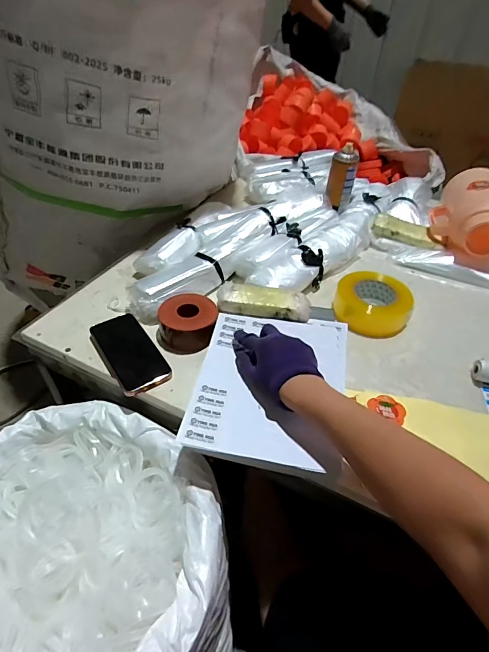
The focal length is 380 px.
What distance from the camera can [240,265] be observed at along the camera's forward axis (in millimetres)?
770

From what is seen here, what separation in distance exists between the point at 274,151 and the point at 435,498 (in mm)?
1595

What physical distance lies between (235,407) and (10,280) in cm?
85.3

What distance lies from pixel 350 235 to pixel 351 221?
6.1cm

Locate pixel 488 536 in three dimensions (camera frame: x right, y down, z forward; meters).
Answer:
(0.198, 0.171, 0.313)

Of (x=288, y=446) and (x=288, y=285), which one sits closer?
(x=288, y=446)

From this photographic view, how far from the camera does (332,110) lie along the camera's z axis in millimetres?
1828

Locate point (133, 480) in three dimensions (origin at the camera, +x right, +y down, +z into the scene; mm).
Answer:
(-158, 220, 549)

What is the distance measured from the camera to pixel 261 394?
528mm

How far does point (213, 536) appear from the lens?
0.473 meters

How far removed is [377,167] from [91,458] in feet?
5.881

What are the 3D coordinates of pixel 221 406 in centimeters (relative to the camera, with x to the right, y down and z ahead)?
(-3.2, 10.9, 52.4)

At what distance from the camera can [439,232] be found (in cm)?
88.8

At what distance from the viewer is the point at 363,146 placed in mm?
1815

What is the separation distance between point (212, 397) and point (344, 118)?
5.853 ft

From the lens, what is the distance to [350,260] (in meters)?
0.851

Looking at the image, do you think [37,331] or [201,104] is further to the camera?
[201,104]

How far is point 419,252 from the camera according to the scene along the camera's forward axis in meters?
0.875

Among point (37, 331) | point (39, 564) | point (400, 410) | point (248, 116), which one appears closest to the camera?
point (39, 564)

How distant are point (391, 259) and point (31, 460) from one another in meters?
0.812

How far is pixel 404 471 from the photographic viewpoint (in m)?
0.372

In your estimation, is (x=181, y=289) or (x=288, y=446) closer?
(x=288, y=446)

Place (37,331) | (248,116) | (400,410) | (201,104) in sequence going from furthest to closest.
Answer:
1. (248,116)
2. (201,104)
3. (37,331)
4. (400,410)
